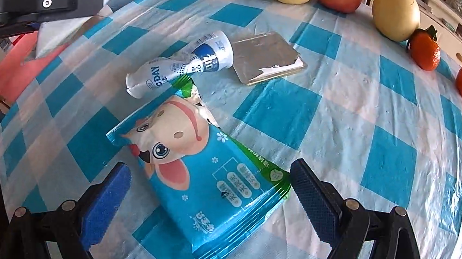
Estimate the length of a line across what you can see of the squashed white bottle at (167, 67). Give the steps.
Actual size: about 8.6 cm
Endpoints: (125, 82), (231, 46)
Apparent size = sqrt((231 - 125)^2 + (82 - 46)^2) = 112 px
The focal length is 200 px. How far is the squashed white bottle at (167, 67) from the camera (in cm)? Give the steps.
Depth = focal length * actual size / apparent size = 200 * 8.6 / 112 = 15.4 cm
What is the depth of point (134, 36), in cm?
24.8
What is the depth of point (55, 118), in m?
0.180
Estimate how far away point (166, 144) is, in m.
0.109
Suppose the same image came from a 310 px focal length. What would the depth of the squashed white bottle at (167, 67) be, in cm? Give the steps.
Depth = focal length * actual size / apparent size = 310 * 8.6 / 112 = 23.8 cm
